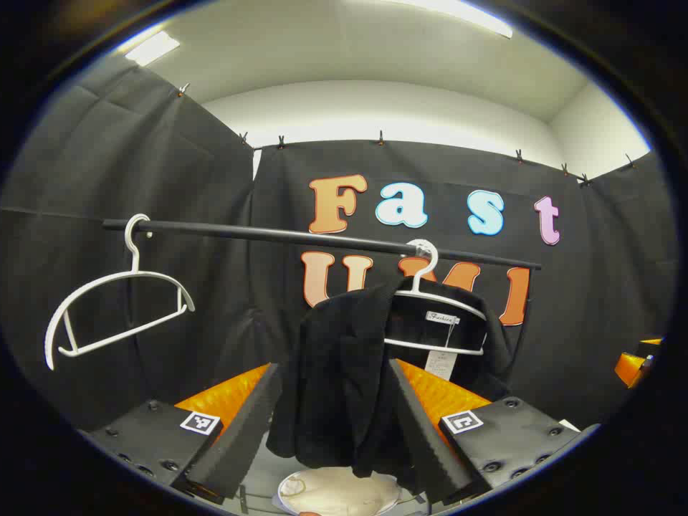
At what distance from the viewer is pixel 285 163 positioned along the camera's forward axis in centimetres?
121.0

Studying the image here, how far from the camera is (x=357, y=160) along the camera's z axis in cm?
112.0

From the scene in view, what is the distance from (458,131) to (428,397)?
60.97 inches

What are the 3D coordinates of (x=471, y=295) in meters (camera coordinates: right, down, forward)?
(0.193, 0.063, 0.302)

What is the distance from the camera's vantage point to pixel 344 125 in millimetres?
1197

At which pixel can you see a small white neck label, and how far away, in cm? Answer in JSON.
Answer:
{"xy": [442, 317], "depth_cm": 32.3}

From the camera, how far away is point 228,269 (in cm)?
100.8

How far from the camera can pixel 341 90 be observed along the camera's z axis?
48.83 inches

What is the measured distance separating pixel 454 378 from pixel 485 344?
97 millimetres

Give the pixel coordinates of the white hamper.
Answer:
(335, 494)

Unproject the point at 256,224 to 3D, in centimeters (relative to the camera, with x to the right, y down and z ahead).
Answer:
(-47.6, -20.7, 116.9)

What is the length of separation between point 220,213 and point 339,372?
0.95m

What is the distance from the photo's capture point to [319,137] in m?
1.21

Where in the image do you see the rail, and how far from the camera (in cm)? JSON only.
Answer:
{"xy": [277, 234], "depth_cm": 27.4}

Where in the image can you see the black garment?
[342,373]

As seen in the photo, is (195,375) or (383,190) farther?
(383,190)

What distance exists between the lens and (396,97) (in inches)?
46.95

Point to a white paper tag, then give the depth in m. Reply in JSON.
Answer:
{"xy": [442, 362], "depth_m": 0.309}

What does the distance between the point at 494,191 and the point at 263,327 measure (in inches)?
56.96

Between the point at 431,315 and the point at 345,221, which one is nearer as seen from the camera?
the point at 431,315

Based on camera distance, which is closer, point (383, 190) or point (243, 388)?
point (243, 388)

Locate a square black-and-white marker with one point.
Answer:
[200, 422]

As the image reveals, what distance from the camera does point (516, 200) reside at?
89.8 centimetres
